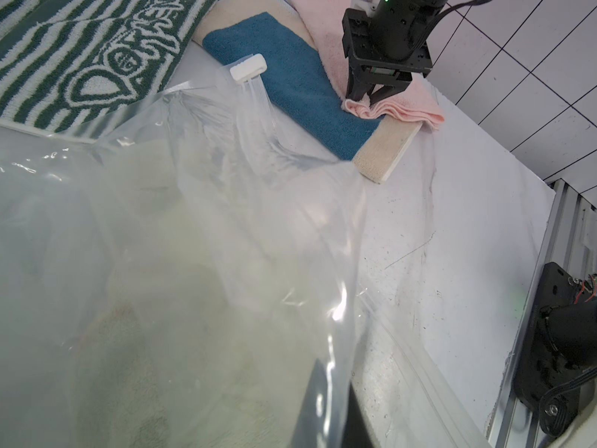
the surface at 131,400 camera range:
189 millimeters
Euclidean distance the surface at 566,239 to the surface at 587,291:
85 millimeters
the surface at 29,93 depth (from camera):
256 millimeters
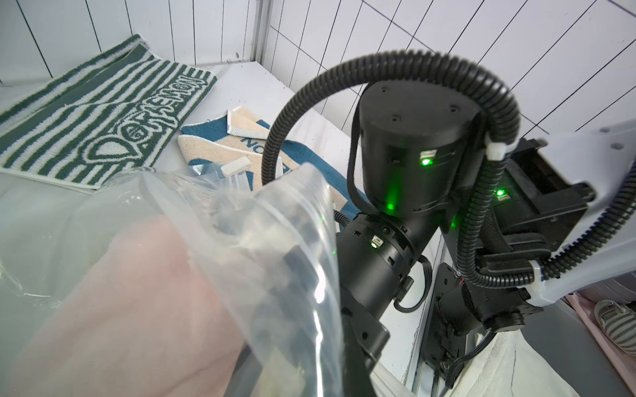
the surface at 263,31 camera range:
635 millimeters
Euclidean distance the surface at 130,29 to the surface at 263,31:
326 millimeters
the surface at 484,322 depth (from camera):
324 millimeters
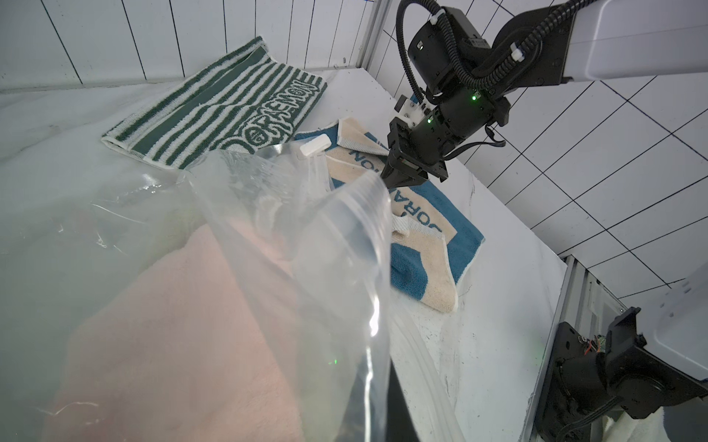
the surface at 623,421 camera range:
353 millimeters
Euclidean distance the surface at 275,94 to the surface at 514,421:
586 millimeters
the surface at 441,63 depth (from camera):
265 millimeters
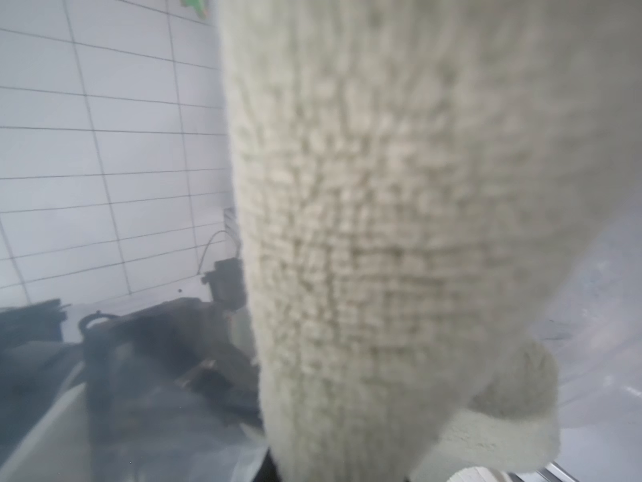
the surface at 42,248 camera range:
589 millimeters
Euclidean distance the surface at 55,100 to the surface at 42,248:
282 millimeters
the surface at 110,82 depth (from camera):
571 millimeters
